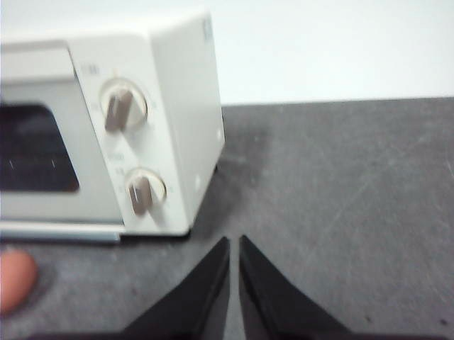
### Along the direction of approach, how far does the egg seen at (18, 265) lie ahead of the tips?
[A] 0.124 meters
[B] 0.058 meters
[A]

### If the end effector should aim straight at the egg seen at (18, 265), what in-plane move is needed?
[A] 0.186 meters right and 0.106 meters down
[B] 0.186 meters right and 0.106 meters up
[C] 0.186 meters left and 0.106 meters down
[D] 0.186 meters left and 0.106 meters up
[C]

